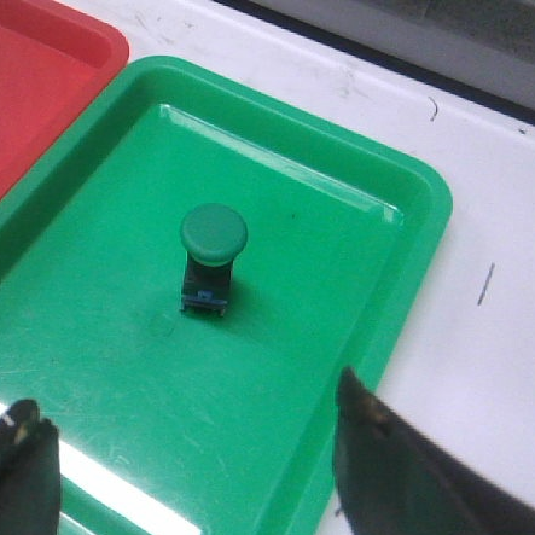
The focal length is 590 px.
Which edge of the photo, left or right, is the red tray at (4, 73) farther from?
Right

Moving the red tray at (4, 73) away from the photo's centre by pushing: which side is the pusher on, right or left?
Right

